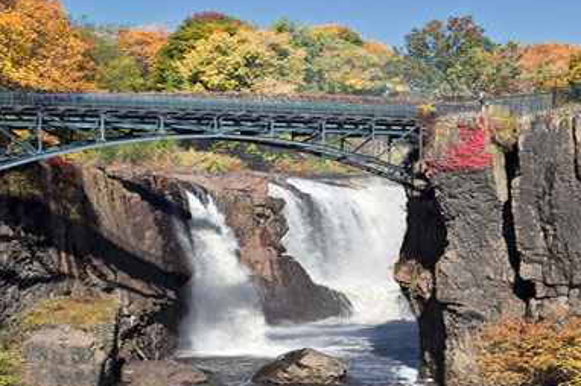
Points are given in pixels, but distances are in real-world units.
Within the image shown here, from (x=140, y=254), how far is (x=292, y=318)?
37.8 ft

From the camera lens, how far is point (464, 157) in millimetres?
45562

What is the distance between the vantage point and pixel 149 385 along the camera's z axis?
46.5m

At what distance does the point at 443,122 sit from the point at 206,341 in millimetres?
19738

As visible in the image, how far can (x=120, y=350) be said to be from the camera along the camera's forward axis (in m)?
52.0

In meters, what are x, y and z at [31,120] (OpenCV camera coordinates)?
(-11.04, -3.08, 47.96)

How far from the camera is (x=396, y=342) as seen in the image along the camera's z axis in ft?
192

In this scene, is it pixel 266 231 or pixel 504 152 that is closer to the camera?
pixel 504 152

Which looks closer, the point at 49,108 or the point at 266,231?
the point at 49,108

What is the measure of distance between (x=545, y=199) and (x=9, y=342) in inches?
834

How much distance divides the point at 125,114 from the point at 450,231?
577 inches

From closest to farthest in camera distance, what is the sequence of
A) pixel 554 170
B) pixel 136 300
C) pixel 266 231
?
pixel 554 170 → pixel 136 300 → pixel 266 231

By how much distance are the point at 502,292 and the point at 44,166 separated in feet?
70.2

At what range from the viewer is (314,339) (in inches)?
2322

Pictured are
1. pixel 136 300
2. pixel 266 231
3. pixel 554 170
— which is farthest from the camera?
pixel 266 231

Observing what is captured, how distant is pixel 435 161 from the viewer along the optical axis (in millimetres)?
46342

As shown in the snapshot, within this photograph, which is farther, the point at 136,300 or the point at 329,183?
the point at 329,183

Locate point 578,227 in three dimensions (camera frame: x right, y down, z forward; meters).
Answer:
(10.77, 1.28, 42.65)

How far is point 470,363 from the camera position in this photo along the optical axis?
45.4 meters

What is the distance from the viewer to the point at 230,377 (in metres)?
49.9

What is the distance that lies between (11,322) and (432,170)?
18643 mm

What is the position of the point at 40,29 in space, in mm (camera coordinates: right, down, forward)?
(-16104, -10525, 72660)

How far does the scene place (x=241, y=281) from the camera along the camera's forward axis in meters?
62.9
